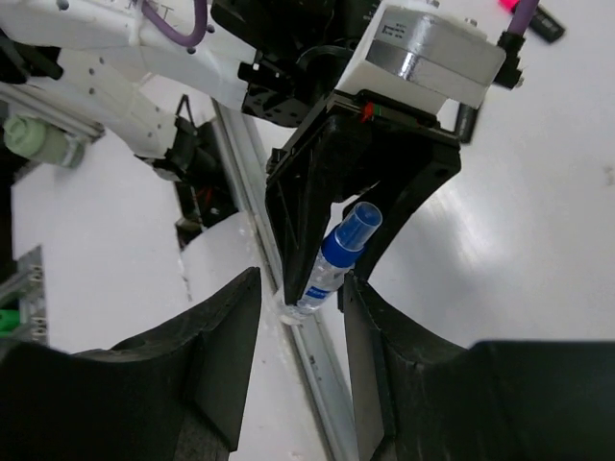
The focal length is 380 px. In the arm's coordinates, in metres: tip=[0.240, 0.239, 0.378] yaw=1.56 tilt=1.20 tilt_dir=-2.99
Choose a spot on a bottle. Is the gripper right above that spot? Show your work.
Bottle: at (342, 247)
Going straight down, the gripper lands at: (423, 320)
Offset right in the image ≈ -0.003 m
Offset up in the image ≈ 0.026 m
Image right, in the arm's axes = (cos(yaw), sin(yaw)) = (cos(1.56), sin(1.56)) = (0.011, 1.000)
Image up, in the arm's axes = (-sin(yaw), cos(yaw)) = (-1.000, 0.011)
Move = offset right · image right + offset up · image up = -0.003 · (0.011, 1.000) + 0.026 · (-1.000, 0.011) = (-0.026, -0.003) m
New position = tip + move = (0.240, 0.239) + (-0.026, -0.003) = (0.214, 0.236) m
Distance to move = √((-0.026)² + (-0.003)²) = 0.026 m
Lined up (within 0.02 m)? 0.026 ≥ 0.02, so no
